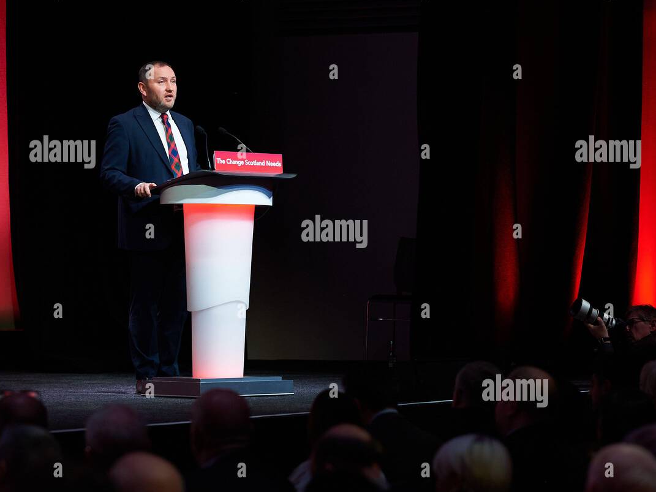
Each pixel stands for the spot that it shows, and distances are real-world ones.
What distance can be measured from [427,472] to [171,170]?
373 cm

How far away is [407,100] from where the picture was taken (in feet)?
46.4

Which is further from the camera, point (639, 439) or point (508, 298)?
point (508, 298)

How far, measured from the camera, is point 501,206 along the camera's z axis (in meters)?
11.1

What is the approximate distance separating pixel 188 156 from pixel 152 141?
10.4 inches

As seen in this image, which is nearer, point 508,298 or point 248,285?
point 248,285

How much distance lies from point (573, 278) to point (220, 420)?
7062mm

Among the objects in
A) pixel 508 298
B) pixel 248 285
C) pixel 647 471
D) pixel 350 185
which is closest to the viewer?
pixel 647 471

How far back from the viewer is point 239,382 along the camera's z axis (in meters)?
7.72

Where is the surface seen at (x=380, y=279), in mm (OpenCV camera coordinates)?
(364, 236, 14216)

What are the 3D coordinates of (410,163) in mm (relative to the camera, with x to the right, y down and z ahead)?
(577, -573, 14198)

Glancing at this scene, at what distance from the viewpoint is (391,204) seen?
14212mm

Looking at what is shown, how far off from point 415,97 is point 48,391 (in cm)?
611

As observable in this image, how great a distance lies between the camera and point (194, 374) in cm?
784

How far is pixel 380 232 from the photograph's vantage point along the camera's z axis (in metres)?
14.2

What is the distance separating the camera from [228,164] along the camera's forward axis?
7.46m

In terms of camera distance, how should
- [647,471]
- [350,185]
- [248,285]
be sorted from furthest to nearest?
[350,185], [248,285], [647,471]

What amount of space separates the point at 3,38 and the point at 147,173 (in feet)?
14.6

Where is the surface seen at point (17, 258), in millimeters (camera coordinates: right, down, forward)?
(-1868, 77, 12240)

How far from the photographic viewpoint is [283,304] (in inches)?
571

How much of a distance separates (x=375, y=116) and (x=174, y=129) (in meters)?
5.66

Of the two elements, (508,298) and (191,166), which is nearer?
(191,166)

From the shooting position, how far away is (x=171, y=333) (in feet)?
27.9
